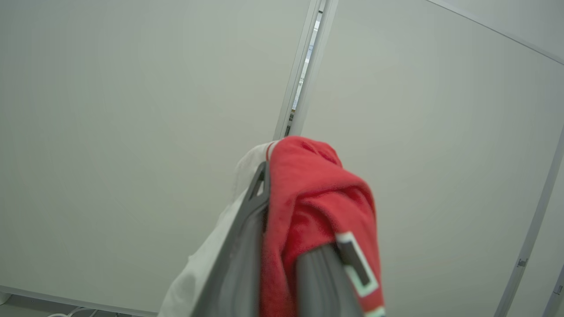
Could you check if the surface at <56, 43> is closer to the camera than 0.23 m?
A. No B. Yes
A
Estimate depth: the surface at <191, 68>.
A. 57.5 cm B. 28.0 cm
A
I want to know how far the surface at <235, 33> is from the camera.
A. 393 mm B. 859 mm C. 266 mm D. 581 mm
D
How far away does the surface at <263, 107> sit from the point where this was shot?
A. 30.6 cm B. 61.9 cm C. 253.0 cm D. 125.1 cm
B
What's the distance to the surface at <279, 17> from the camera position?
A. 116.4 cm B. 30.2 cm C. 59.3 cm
C
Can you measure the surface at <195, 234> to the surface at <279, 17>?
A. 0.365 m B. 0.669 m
B
